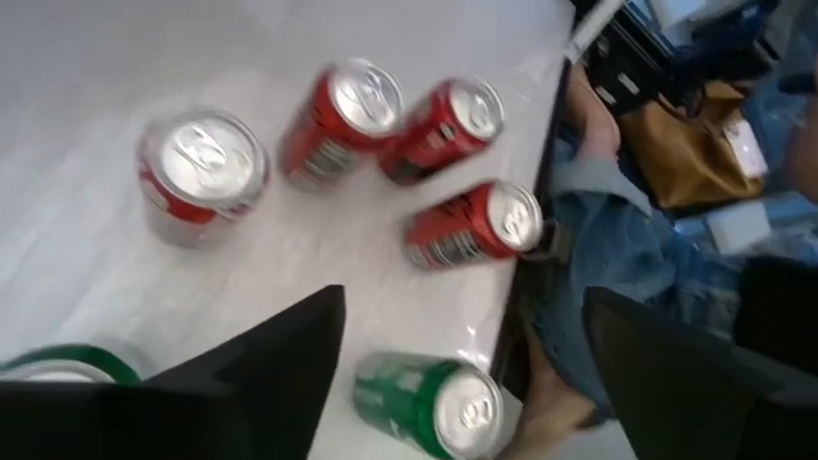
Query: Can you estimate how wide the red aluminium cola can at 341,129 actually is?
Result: About 0.059 m
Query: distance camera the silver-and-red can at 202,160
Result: About 0.210 m
